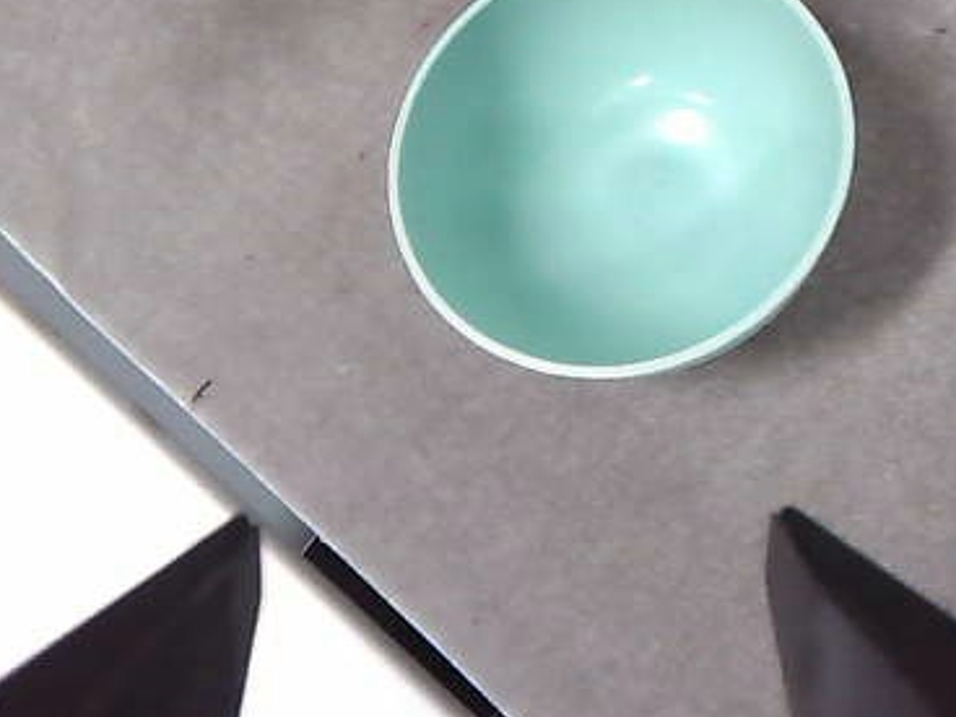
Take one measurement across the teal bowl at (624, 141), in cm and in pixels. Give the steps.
Real size ≈ 12.2 cm
Edge pixels: (390, 158), (853, 158)
Size in pixels = 853 - 390 = 463 px
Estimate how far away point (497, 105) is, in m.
0.345
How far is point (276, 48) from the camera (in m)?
0.409
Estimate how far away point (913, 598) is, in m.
0.100
